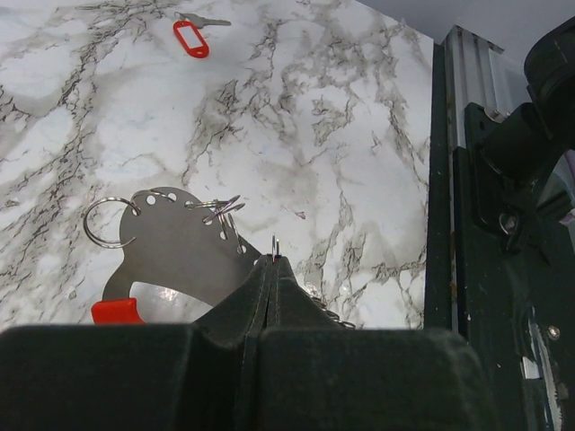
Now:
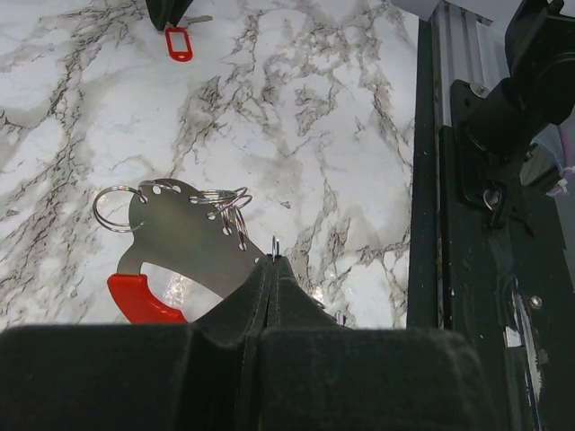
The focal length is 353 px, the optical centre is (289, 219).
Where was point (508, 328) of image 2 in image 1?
[525, 358]
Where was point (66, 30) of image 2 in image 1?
[83, 21]
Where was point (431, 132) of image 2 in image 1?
[445, 153]
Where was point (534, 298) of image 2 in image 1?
[551, 328]
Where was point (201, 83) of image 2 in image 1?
[218, 86]
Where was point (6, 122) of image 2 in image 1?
[14, 109]
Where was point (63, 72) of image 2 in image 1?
[77, 63]
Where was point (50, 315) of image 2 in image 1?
[45, 317]
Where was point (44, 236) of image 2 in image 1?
[45, 231]
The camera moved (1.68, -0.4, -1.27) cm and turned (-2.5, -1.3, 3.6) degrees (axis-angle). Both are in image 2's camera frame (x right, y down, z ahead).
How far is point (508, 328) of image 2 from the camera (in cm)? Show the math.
In image 1: (525, 358)
Lens distortion: small
Corrected for the turn = (525, 358) rotated by (2.5, 1.3, -3.6) degrees = (541, 327)
Shift in x = 541 - 508 = 33 px
Pixels from centre = 541 - 289 = 252 px
Depth = (focal length * move right - pixels from centre * move ahead) / shift = (353 * 1.68 - 252 * (-1.27)) / 33 = (593.04 - (-320.04)) / 33 = 913.08 / 33 = 27.7 cm
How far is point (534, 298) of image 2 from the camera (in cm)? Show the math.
In image 1: (551, 328)
Lens distortion: small
Corrected for the turn = (551, 328) rotated by (2.5, 1.3, -3.6) degrees = (566, 296)
Shift in x = 566 - 534 = 32 px
Pixels from centre = 566 - 289 = 277 px
Depth = (focal length * move right - pixels from centre * move ahead) / shift = (353 * 1.68 - 277 * (-1.27)) / 32 = (593.04 - (-351.79)) / 32 = 944.83 / 32 = 29.5 cm
